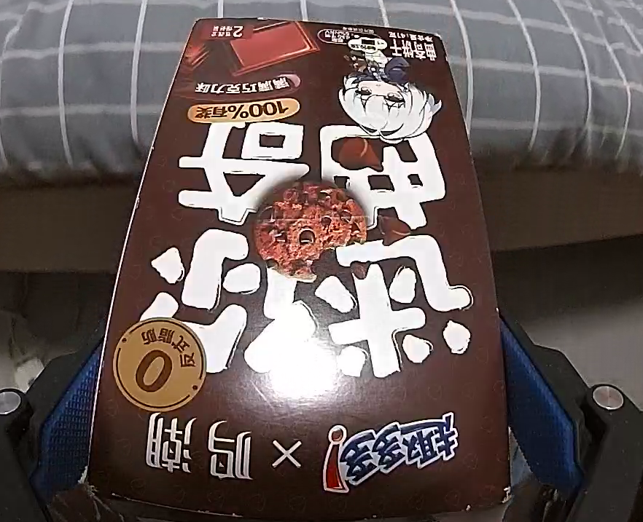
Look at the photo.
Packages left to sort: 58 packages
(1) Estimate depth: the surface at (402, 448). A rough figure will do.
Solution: 8 cm
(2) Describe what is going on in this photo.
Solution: A dark brown box with a chocolate cookie and a white-haired cartoon character printed on it is between two blue and black gripper fingers. Behind it is grey fabric with a pattern of pale lines, which looks like bedding.
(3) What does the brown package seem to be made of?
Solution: Thin cardboard
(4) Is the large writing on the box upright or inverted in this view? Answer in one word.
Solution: Inverted
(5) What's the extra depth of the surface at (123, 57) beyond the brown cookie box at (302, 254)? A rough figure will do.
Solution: 11 cm
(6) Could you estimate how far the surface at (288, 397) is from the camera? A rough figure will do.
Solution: 9 cm
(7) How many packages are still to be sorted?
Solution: 58 packages
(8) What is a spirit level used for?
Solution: It is used to check whether a surface is perfectly horizontal or vertical.
